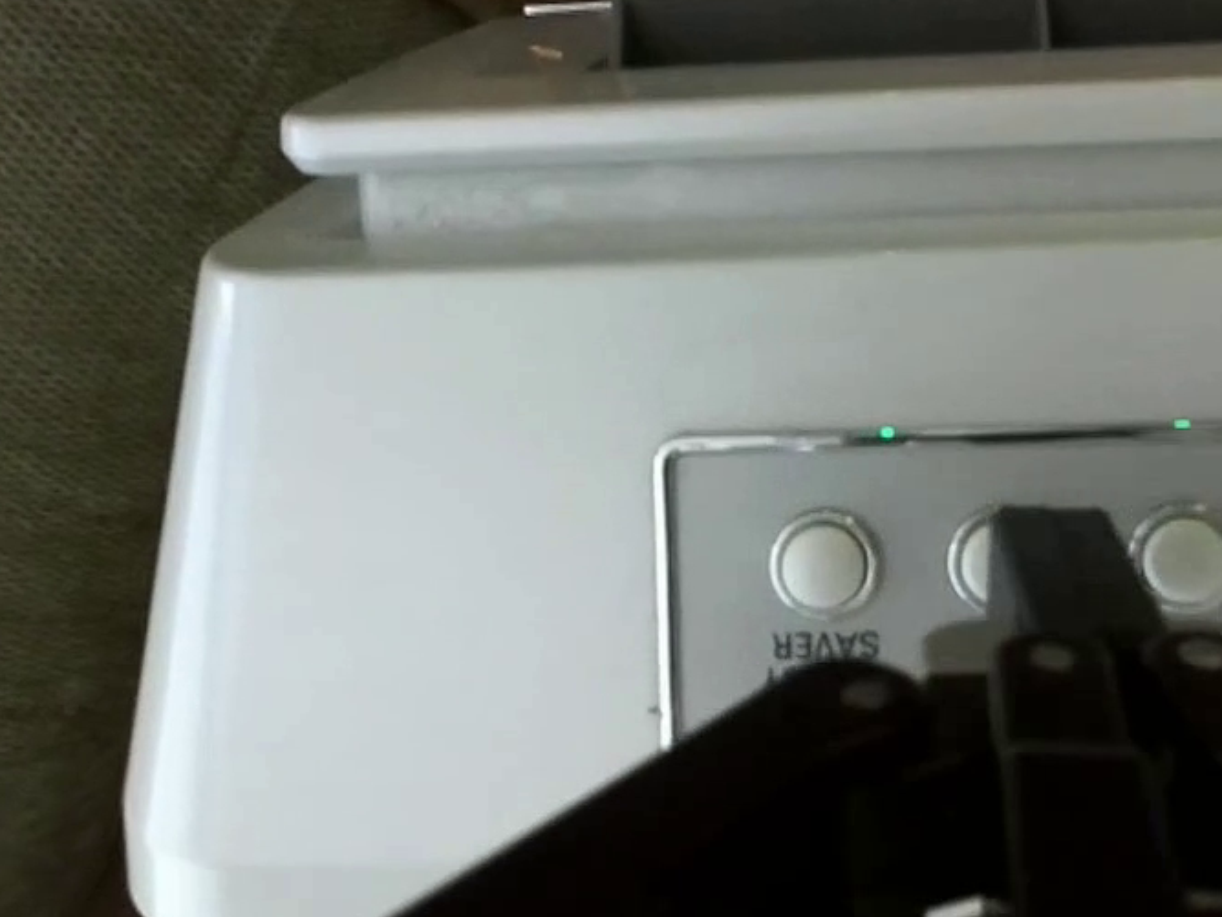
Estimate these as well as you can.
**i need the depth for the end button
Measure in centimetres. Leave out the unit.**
19.6

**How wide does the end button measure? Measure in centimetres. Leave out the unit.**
1.6

